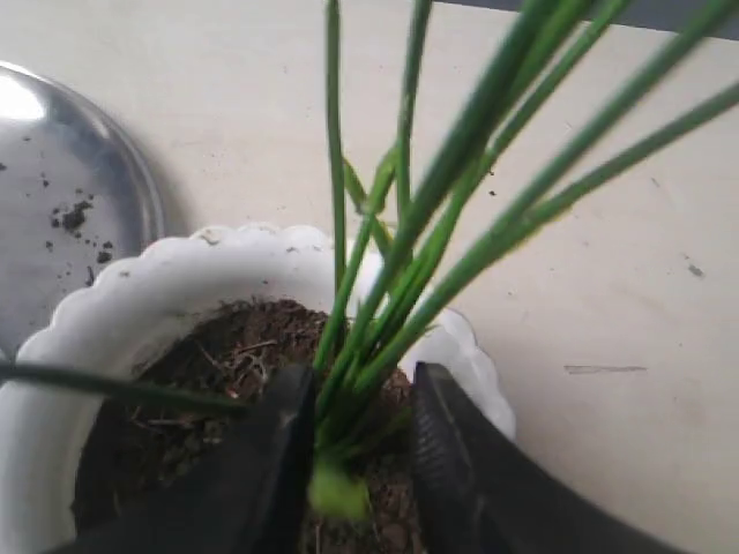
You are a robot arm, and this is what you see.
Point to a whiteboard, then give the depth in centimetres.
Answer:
no whiteboard in view
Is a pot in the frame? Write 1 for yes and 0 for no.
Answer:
1
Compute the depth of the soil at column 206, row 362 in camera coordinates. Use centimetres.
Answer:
approx. 16.6 centimetres
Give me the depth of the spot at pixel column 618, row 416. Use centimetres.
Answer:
approx. 25.4 centimetres
